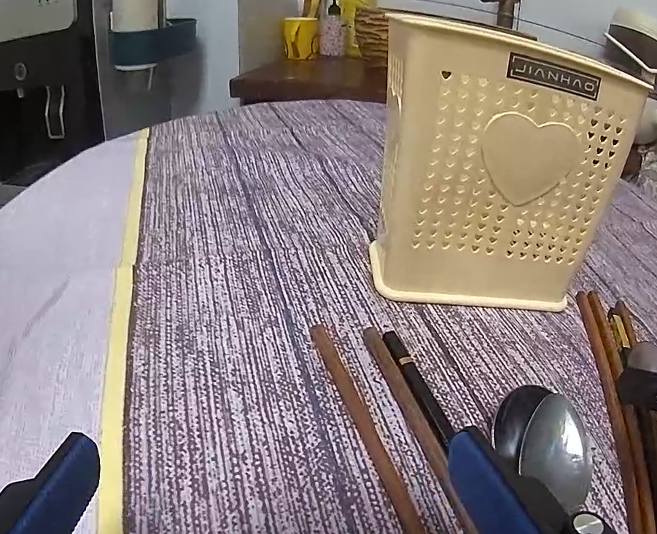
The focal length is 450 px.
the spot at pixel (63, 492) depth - 72 millimetres.
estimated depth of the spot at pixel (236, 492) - 153 millimetres.
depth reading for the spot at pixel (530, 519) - 69 millimetres.
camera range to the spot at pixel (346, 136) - 493 millimetres.
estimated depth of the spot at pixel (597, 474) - 167 millimetres.
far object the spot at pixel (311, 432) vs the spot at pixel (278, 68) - The spot at pixel (278, 68).
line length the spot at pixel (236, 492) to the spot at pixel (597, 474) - 165 millimetres.
